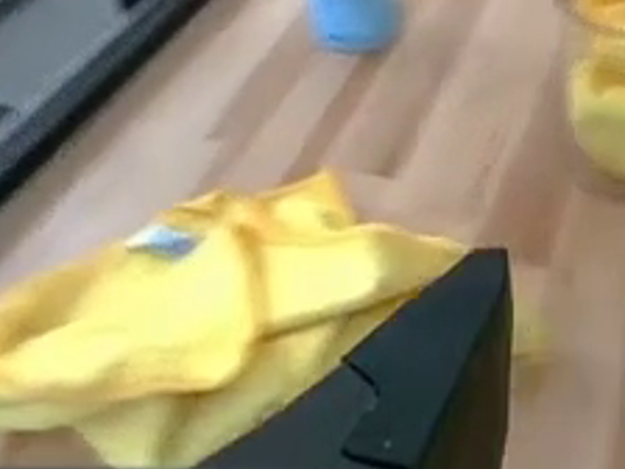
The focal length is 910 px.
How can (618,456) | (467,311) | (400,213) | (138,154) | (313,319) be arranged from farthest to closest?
(138,154) → (400,213) → (313,319) → (618,456) → (467,311)

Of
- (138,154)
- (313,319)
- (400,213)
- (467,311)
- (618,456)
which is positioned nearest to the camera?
(467,311)

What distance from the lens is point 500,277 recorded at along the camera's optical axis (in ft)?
0.314

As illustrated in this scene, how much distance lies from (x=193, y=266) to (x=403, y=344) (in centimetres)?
35.8

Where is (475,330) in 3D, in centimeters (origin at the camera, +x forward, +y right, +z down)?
(8.1, 1.5, 0.9)

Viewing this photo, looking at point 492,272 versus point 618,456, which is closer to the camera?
point 492,272

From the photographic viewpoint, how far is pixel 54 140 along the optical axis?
53.7cm

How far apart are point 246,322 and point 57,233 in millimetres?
144

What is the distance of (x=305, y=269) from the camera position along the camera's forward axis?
0.407 m

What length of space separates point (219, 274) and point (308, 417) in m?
0.352

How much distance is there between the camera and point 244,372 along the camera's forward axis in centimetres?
37.7

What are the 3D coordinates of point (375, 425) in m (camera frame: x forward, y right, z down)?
(0.067, 0.005, 0.013)

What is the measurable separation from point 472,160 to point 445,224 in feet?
0.175

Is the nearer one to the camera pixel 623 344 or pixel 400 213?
pixel 623 344

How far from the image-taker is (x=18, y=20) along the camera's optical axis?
2.515 meters

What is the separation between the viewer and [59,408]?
1.236 ft

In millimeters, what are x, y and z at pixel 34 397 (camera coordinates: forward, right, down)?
(377, -98, 59)

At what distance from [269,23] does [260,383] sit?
0.313 metres

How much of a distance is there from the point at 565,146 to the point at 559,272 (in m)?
0.096

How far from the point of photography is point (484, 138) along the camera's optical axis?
505 mm

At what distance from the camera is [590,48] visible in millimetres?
422

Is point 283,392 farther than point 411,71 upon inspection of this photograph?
No

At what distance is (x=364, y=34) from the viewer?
0.575 meters
